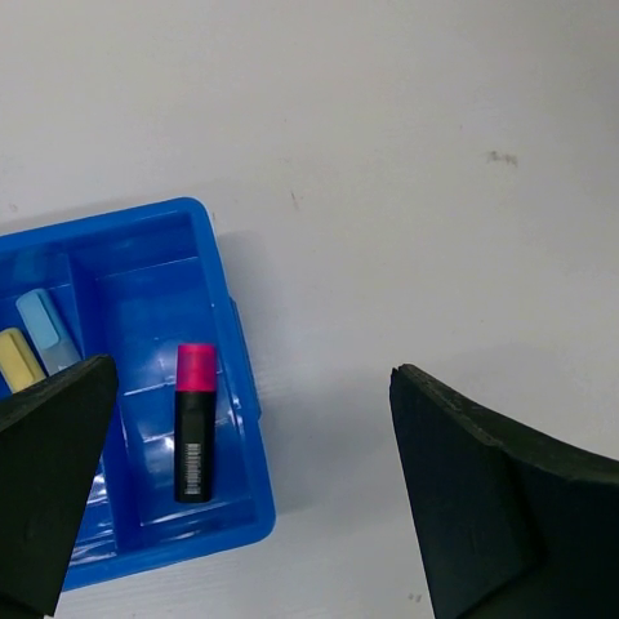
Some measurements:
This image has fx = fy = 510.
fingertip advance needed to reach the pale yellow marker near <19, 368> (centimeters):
10.4
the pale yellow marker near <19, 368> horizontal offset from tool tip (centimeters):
left: 16.4
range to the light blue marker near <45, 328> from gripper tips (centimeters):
24.8
